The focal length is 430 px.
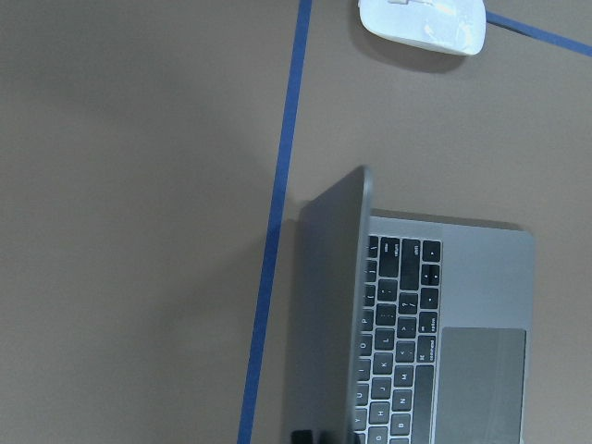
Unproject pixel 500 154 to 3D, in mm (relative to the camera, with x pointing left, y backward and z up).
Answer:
(-179, -374, 61)

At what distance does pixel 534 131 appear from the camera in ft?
1.257

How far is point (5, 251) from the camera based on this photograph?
0.279 metres

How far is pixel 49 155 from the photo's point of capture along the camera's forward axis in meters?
0.287

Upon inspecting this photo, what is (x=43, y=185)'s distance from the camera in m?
0.285

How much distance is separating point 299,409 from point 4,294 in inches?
8.08

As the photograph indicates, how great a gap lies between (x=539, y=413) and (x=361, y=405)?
176 millimetres

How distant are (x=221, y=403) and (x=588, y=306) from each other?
1.098 ft

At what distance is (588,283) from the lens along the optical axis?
391 millimetres

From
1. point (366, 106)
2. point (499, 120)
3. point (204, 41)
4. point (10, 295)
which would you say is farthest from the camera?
point (499, 120)

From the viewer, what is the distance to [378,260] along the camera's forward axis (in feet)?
1.067

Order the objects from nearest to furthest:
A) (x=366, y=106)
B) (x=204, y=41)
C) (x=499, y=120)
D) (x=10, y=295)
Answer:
(x=10, y=295) → (x=204, y=41) → (x=366, y=106) → (x=499, y=120)

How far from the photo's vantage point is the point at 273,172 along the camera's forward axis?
325 mm

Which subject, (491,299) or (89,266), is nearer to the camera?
(89,266)

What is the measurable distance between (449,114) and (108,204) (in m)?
0.278

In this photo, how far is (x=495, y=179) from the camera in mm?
372

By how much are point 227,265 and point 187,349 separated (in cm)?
6.6

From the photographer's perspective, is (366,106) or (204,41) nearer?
(204,41)

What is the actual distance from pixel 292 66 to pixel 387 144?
0.318ft

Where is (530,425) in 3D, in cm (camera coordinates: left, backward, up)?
(-20.2, -36.8, -17.3)

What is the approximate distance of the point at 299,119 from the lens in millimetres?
330

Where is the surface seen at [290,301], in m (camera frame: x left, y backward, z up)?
(0.004, -0.321, -0.058)

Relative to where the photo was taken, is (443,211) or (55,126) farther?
(443,211)
